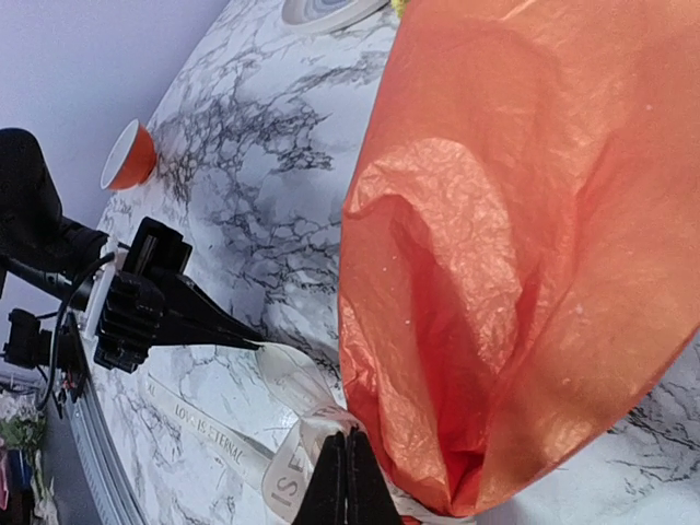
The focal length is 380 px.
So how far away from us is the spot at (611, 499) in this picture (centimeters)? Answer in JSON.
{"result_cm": 11.1}
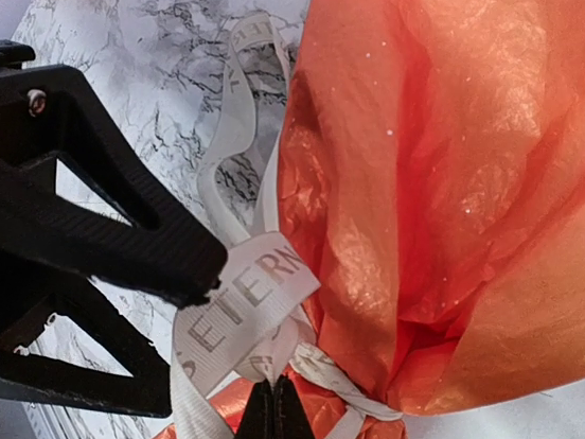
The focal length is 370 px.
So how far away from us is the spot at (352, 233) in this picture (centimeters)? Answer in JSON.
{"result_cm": 10.3}
